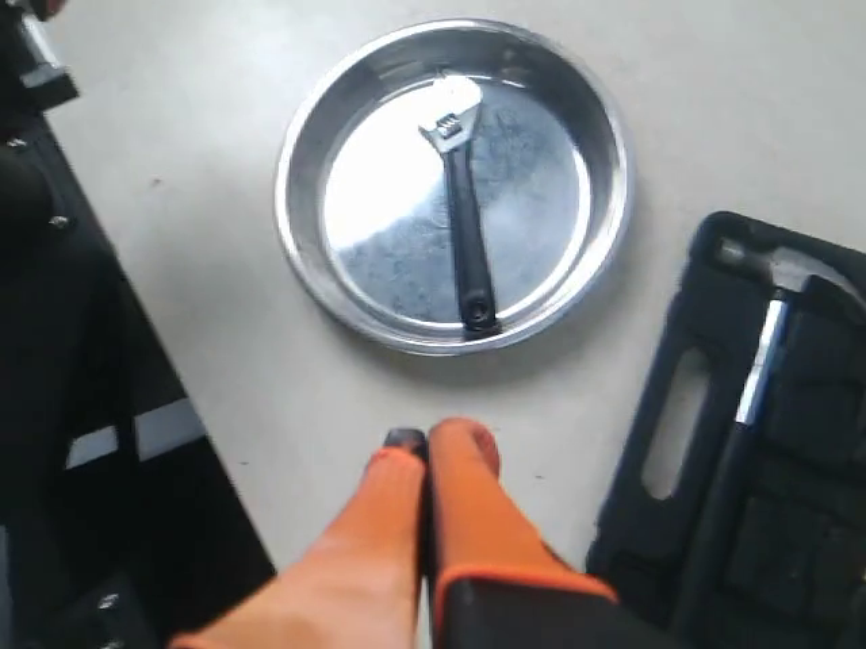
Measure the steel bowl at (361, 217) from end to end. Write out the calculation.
True size ≈ 23.6 cm
Edges: (345, 322), (561, 52)
Size in pixels = √((561 − 345)² + (322 − 52)²) = 346 px
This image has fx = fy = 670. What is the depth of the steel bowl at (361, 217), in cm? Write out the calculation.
Distance from the camera = focal length × true size ÷ size in pixels = 670 × 23.6 ÷ 346 = 45.7 cm
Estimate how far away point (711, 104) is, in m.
0.481
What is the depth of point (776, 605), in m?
0.378
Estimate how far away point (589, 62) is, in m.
0.499
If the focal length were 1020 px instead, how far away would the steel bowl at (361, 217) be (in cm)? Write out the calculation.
Distance from the camera = focal length × true size ÷ size in pixels = 1020 × 23.6 ÷ 346 = 69.6 cm
